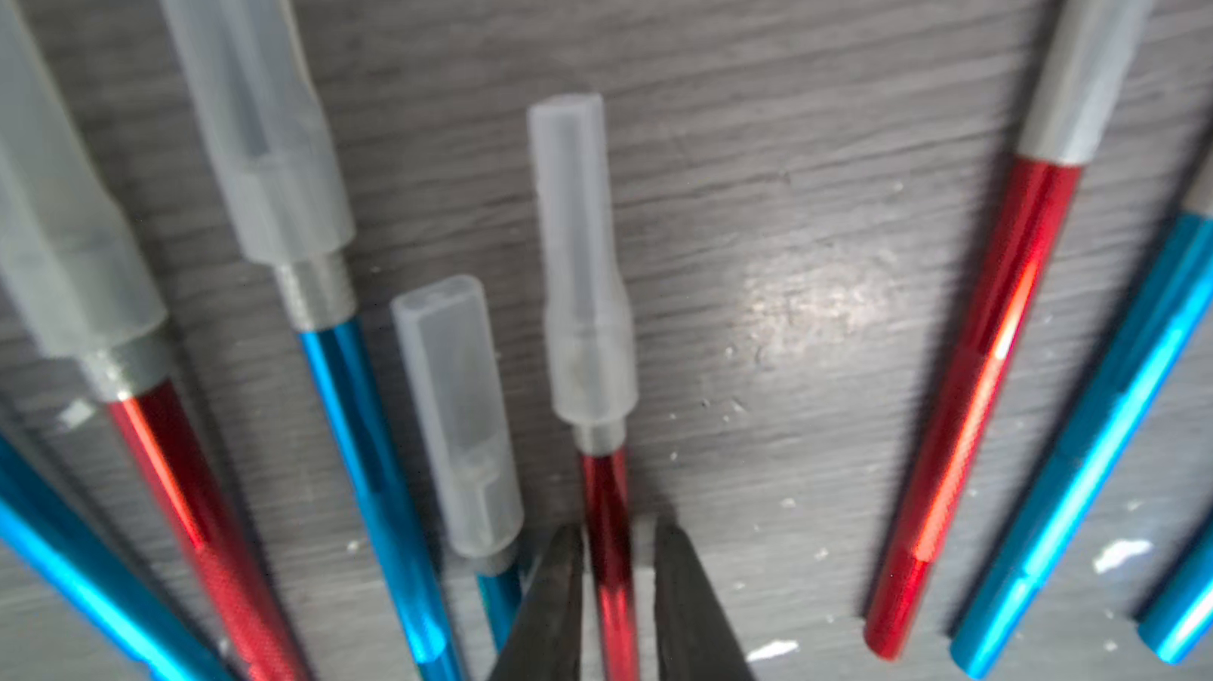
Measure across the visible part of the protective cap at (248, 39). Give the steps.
Physical size ≈ 1.4 cm
Opposite edges: (180, 59), (294, 26)
Size in the image = √((294 − 180)² + (59 − 26)²) = 119 px
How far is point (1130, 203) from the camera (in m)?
0.07
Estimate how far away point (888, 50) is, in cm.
6.3
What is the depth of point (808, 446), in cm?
8.7
